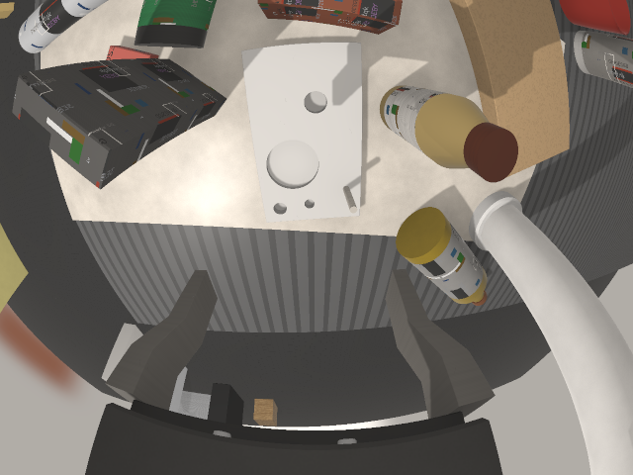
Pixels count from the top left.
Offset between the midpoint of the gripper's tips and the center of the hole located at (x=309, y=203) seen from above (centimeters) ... 4
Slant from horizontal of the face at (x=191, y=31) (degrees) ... 60
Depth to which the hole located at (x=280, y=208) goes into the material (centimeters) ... 1
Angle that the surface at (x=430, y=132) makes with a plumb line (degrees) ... 23
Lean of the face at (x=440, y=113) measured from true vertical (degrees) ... 23
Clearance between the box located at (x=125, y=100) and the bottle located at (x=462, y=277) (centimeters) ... 24
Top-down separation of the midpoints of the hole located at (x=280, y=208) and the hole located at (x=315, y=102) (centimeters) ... 11
